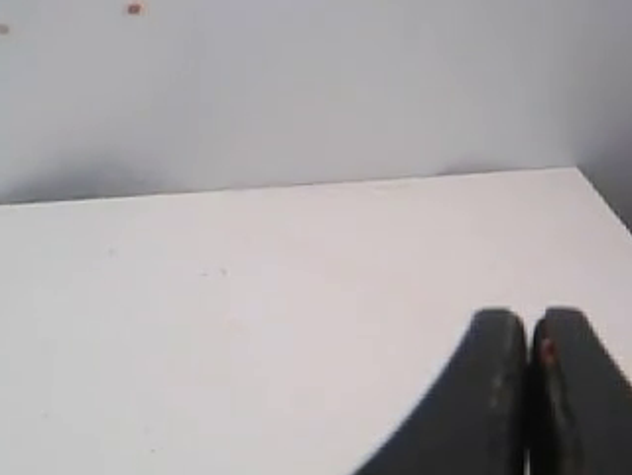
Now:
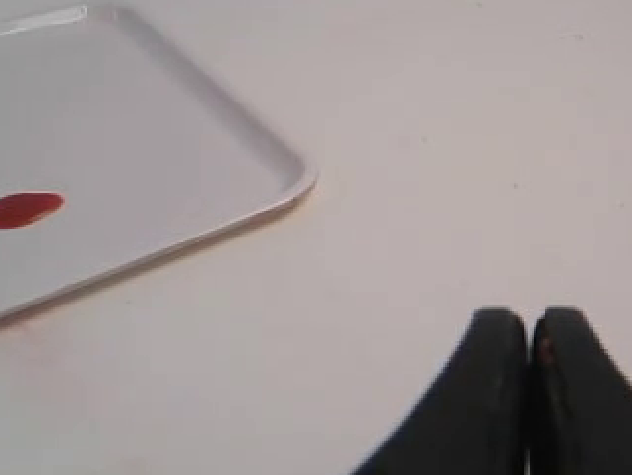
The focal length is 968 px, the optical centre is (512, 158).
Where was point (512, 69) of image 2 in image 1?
[151, 319]
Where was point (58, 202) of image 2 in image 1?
out of view
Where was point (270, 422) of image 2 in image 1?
out of view
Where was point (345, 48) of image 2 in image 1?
out of view
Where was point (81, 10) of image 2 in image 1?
out of view
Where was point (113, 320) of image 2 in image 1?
out of view
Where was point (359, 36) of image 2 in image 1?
out of view
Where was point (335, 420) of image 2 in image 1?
out of view
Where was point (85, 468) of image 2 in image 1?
out of view
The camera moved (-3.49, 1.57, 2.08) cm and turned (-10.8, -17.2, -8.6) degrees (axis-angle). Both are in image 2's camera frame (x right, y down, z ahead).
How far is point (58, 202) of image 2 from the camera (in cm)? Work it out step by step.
Same point in image 1: out of view, so can't triangulate
Estimated depth ≈ 44.1 cm
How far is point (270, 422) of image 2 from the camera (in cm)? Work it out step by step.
Same point in image 1: out of view, so can't triangulate
Estimated depth ≈ 34.2 cm
